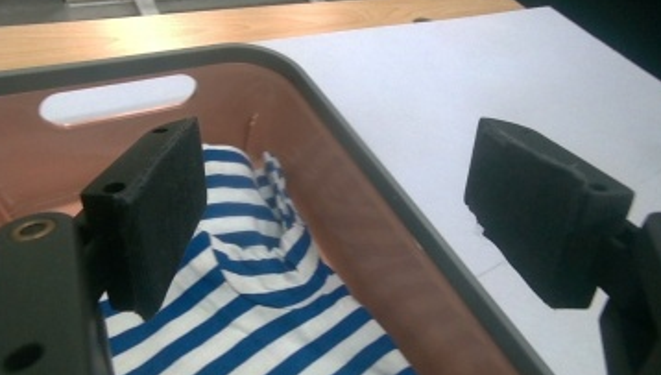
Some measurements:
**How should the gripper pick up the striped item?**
Pinch a raised fold and lift

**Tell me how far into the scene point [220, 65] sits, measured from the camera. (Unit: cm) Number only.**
24.0

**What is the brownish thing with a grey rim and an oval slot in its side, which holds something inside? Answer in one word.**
bin

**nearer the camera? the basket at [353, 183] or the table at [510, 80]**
basket

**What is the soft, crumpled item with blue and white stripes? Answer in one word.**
cloth

